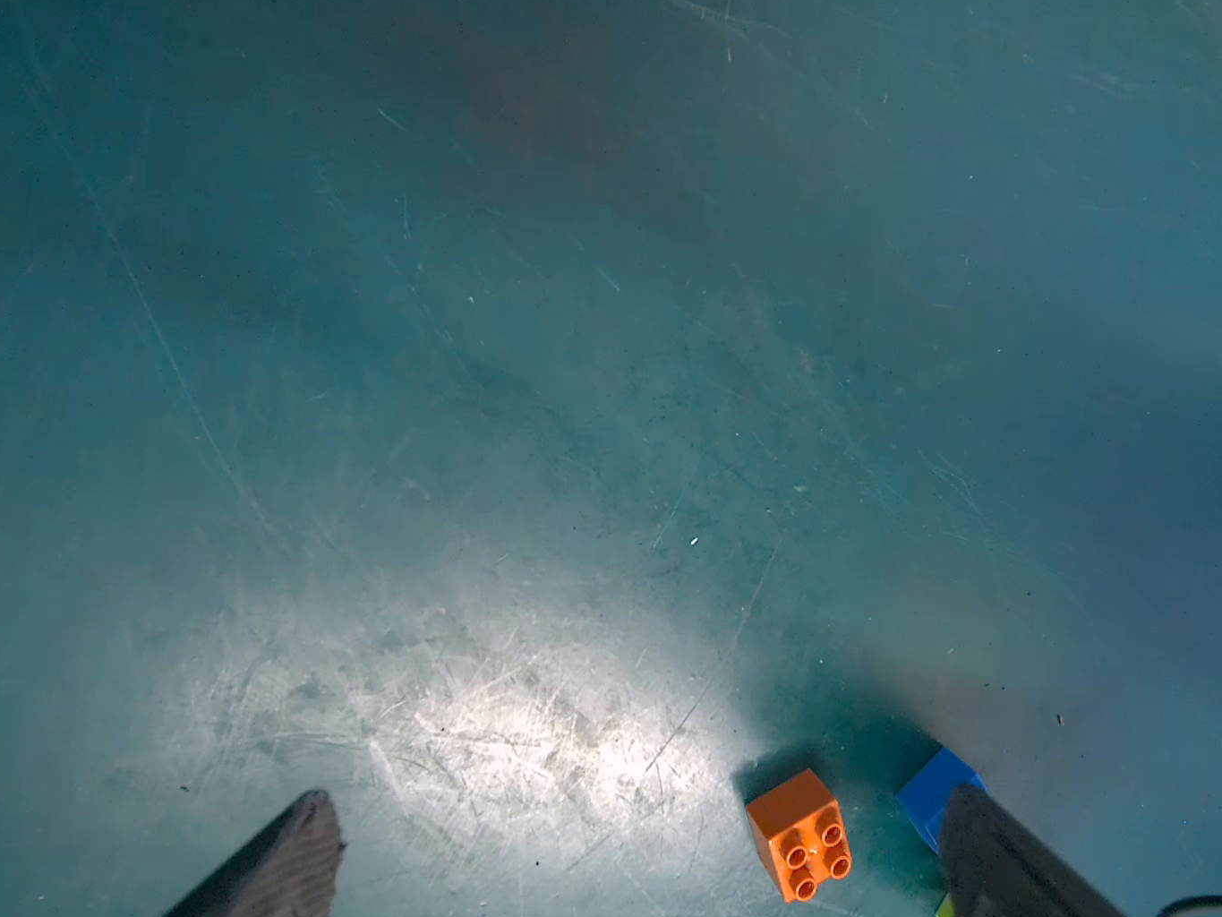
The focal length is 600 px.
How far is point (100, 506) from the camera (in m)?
0.160
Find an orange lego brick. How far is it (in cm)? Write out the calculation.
Position in the image: (801, 845)
Opposite edges: (773, 789), (827, 879)
Span in pixels = sqrt((827 - 773)**2 + (879 - 789)**2) = 105 px
True span ~ 4.0 cm
Distance from the camera = focal length * true span / span in pixels = 600 * 4.0 / 105 = 22.9 cm
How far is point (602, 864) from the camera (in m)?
0.229
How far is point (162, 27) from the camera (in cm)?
14.6
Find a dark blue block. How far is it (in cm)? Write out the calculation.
Position in the image: (927, 793)
Opposite edges: (915, 825), (972, 768)
Span in pixels = sqrt((972 - 915)**2 + (825 - 768)**2) = 81 px
True span ~ 3.5 cm
Distance from the camera = focal length * true span / span in pixels = 600 * 3.5 / 81 = 25.9 cm
